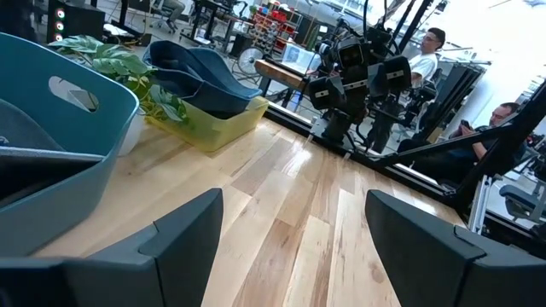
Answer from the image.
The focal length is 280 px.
Q1. I'm trying to figure out if the point at (331, 269) or the point at (410, 97) is closer to the camera. Which?
A1. the point at (331, 269)

Q2. Tell me the distance between the camera and the point at (397, 59). Give it in centimetres.
A2. 51.9 centimetres

Q3. From the camera, how far is the point at (348, 125), in centimetres?
A3. 72.9 centimetres

Q4. Along the viewing direction, how far away is the point at (358, 102), in centimetres?
A4. 67.6 centimetres

Q5. How far into the scene is the point at (523, 115), counting from the camera, in centimetres?
A5. 61.5 centimetres

Q6. Depth estimate for the point at (344, 167), please. Give it in centimetres.
A6. 67.1 centimetres

